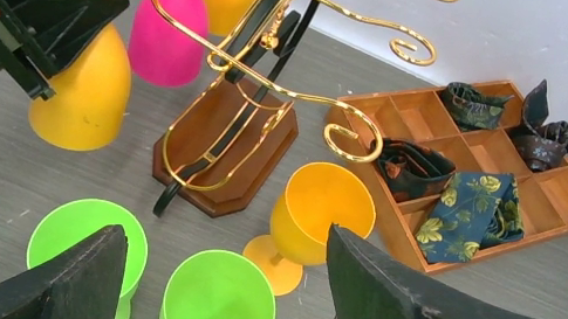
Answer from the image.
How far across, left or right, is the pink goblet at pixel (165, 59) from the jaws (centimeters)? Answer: Left by 6.5 centimeters
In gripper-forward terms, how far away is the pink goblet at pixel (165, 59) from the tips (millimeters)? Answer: Approximately 315 millimeters
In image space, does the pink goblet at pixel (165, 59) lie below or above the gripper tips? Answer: Above
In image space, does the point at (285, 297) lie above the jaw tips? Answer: No
